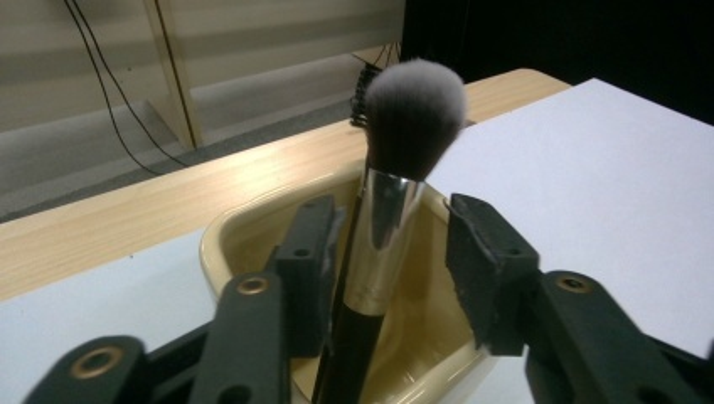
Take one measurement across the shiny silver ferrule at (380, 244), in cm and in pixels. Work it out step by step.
Real size ≈ 1.5 cm
Edges: (355, 239), (406, 250)
Apparent size = sqrt((406 - 355)^2 + (250 - 239)^2) = 52 px
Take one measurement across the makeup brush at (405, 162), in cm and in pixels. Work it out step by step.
Real size ≈ 9.1 cm
Edges: (373, 350), (423, 61)
Apparent size = sqrt((423 - 373)^2 + (350 - 61)^2) = 293 px
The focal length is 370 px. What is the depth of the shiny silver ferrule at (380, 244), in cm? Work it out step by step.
Distance = focal length * real size / apparent size = 370 * 1.5 / 52 = 10.7 cm
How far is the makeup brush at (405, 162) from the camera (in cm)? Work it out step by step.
Distance = focal length * real size / apparent size = 370 * 9.1 / 293 = 11.5 cm
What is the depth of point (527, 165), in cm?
34.2
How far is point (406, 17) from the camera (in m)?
1.229
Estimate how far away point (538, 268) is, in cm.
7.3
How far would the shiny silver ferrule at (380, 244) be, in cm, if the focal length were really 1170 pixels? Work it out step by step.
Distance = focal length * real size / apparent size = 1170 * 1.5 / 52 = 33.8 cm
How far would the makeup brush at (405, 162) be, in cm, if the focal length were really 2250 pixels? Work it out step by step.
Distance = focal length * real size / apparent size = 2250 * 9.1 / 293 = 69.9 cm
